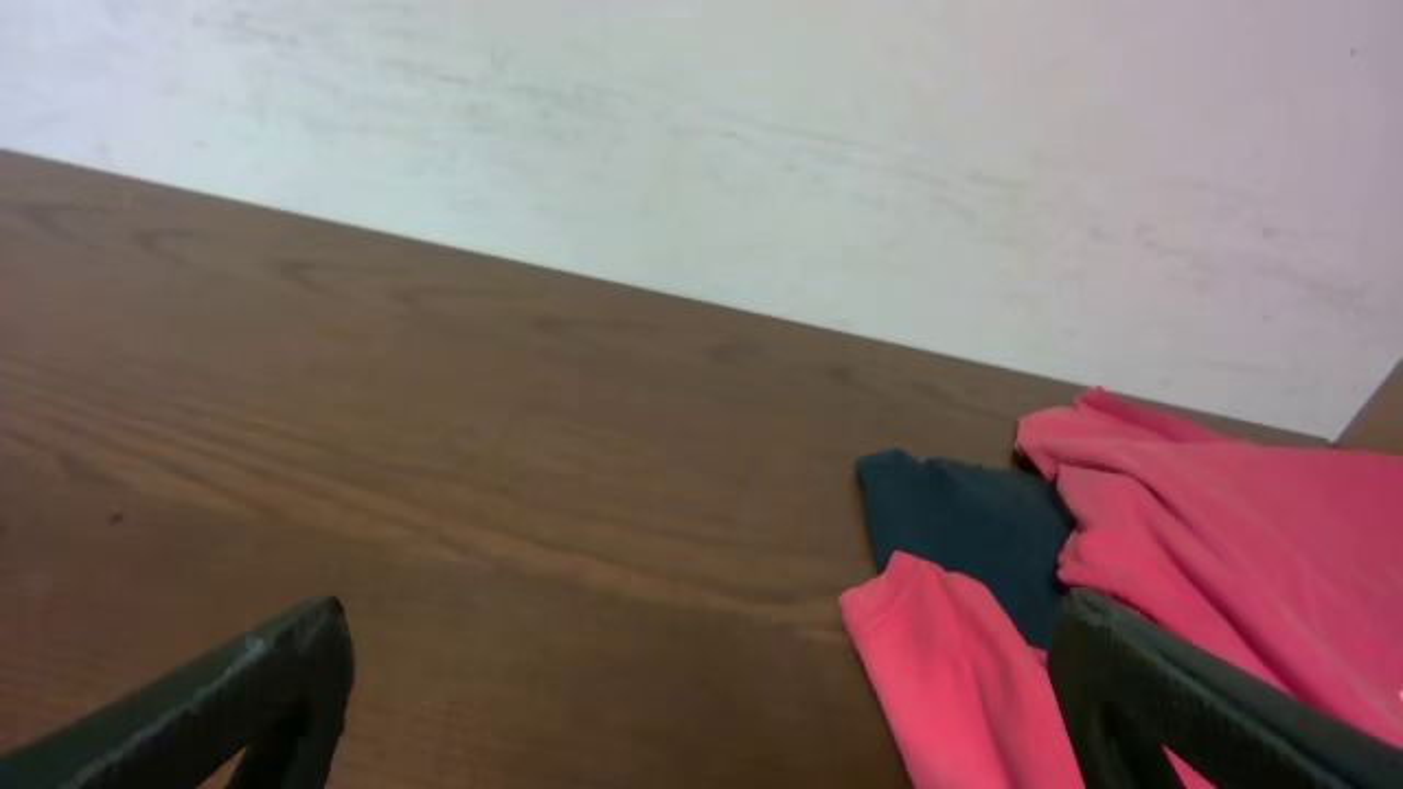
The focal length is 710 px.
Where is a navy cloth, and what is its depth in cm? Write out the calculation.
Location: (965, 527)
Edges: (865, 528), (1055, 560)
Size in pixels = sqrt((1055 - 865)^2 + (560 - 528)^2) = 193 px
Real size ≈ 9.8 cm
Distance = focal length * real size / size in pixels = 710 * 9.8 / 193 = 36.1 cm
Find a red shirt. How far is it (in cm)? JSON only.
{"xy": [1228, 549], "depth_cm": 36.4}
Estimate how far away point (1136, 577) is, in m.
0.340
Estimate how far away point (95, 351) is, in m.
0.397
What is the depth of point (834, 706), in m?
0.292
